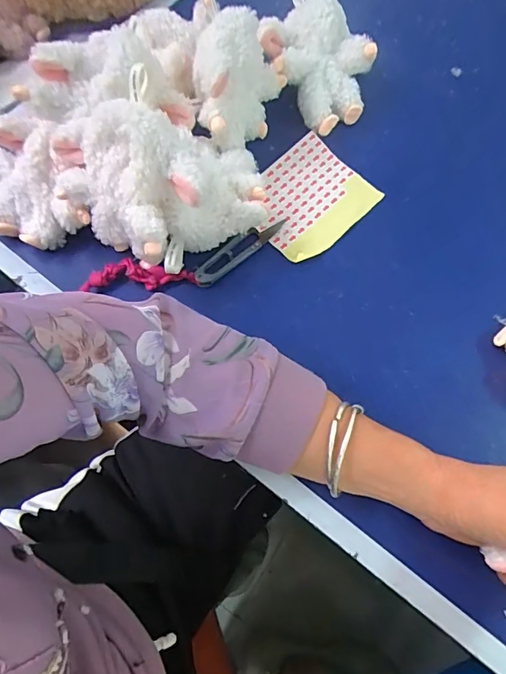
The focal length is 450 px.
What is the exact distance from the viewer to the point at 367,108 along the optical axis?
474 millimetres

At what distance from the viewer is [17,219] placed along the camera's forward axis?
0.390 metres

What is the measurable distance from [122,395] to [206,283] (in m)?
0.148

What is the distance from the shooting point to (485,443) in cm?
37.9

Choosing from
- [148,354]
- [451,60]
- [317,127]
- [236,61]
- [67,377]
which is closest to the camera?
[67,377]

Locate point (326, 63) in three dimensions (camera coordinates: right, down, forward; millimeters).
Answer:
(74, -276, 456)

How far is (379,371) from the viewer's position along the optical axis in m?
0.391

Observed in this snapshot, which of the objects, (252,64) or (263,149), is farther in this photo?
(263,149)

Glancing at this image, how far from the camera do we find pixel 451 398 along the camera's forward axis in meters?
0.388

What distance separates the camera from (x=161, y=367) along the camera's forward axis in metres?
0.302

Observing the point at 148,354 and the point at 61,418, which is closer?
the point at 61,418

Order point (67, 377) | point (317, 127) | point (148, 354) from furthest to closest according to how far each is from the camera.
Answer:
point (317, 127), point (148, 354), point (67, 377)

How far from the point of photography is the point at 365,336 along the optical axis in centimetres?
39.8

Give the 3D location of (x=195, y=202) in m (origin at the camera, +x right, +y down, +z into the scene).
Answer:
(-0.044, -0.102, 0.344)

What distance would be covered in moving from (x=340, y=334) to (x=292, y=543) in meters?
0.827

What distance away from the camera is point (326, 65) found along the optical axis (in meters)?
0.457

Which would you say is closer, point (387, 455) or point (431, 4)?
point (387, 455)

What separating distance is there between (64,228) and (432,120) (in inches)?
15.21

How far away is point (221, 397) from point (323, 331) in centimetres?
13.3

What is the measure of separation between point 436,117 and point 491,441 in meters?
0.335

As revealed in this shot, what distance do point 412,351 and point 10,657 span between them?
34.6 centimetres

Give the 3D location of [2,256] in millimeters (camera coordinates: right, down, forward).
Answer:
(-226, -73, 408)

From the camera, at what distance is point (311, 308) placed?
1.337 ft
